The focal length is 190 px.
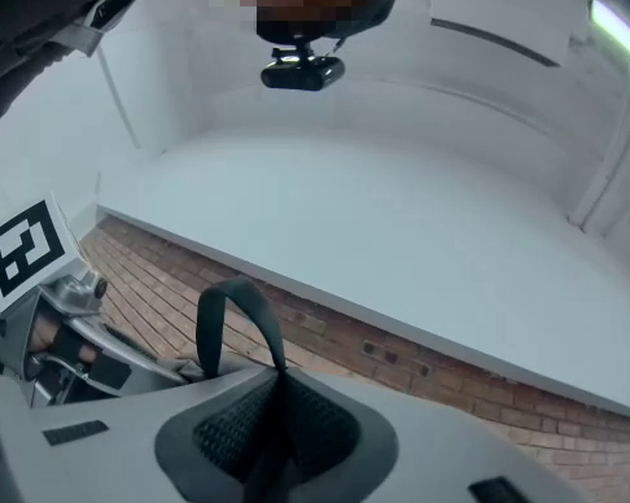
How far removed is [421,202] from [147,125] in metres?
2.70

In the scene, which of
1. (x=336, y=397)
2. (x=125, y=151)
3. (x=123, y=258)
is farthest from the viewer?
(x=125, y=151)

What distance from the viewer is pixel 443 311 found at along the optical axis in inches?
20.48

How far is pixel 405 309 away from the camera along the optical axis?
0.53 m

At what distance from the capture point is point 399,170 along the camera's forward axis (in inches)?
41.77

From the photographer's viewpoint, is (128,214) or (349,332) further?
(128,214)

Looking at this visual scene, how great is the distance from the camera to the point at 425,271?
0.61 meters

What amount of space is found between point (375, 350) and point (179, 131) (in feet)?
9.78

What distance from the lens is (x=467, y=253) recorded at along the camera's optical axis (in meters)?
0.67

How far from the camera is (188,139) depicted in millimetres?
1799

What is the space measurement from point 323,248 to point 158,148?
247.7 cm

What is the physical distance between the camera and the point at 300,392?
0.09 m

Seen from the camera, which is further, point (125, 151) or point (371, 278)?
point (125, 151)

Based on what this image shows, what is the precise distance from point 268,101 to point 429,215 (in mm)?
2027

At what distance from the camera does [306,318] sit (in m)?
0.65

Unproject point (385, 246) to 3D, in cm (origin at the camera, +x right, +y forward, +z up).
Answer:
(24.6, 68.1, 1.8)

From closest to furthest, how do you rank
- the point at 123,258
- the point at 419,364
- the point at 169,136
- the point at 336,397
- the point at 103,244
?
1. the point at 336,397
2. the point at 419,364
3. the point at 123,258
4. the point at 103,244
5. the point at 169,136

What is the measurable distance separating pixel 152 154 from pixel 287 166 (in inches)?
72.79

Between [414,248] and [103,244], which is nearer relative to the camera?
[414,248]

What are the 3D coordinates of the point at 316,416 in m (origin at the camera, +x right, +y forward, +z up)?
(0.003, 0.073, -0.076)

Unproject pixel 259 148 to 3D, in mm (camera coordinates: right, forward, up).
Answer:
(-376, 1318, 753)

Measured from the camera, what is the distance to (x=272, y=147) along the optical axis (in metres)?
1.32

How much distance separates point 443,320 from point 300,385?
57.7 cm
